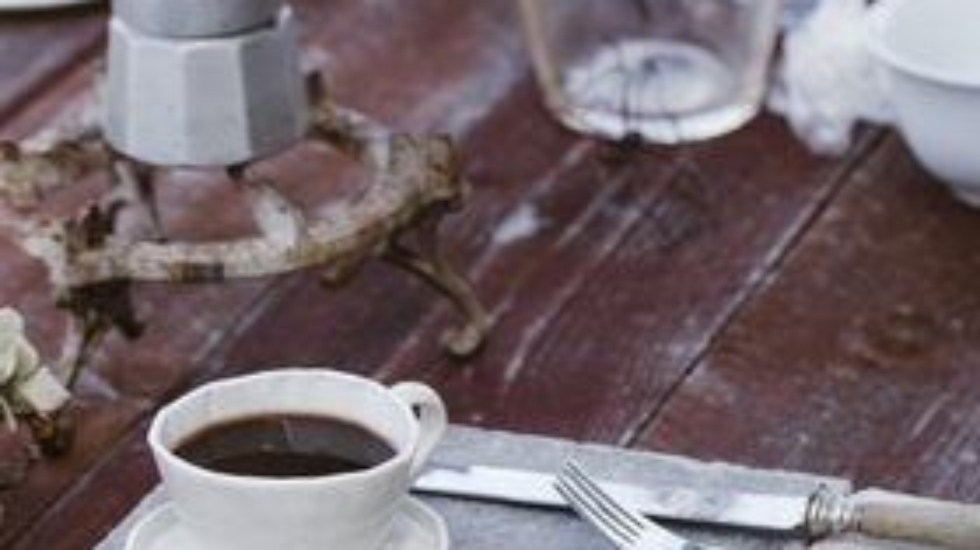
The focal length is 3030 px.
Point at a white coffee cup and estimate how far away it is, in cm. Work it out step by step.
Position in the image: (295, 502)
Opposite edges: (173, 502), (439, 439)
Apparent size = sqrt((439 - 173)**2 + (502 - 439)**2) = 273 px
Real size ~ 9.4 cm
Distance = focal length * real size / apparent size = 3030 * 9.4 / 273 = 104.3 cm
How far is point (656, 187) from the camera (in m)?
1.438
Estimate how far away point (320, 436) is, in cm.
107.3
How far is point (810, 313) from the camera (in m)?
1.323
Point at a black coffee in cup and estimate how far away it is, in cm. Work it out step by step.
Position in the image: (285, 446)
Opposite edges: (173, 450), (390, 446)
Apparent size = sqrt((390 - 173)**2 + (450 - 446)**2) = 217 px
Real size ~ 7.7 cm
Distance = focal length * real size / apparent size = 3030 * 7.7 / 217 = 107.5 cm
